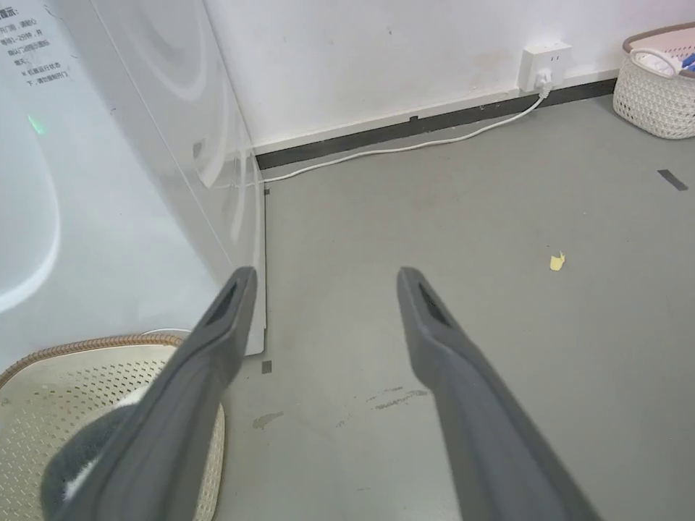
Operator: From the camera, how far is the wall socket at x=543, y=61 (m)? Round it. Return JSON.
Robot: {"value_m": 0.80}
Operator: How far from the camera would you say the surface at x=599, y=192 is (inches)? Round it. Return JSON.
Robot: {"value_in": 28}
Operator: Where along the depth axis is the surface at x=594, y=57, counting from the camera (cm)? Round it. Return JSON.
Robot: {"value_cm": 85}
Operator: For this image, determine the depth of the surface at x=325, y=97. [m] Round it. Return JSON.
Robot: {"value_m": 0.79}
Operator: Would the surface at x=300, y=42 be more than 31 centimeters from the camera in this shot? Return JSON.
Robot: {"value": true}
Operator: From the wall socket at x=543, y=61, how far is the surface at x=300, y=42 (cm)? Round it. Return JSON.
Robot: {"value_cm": 53}
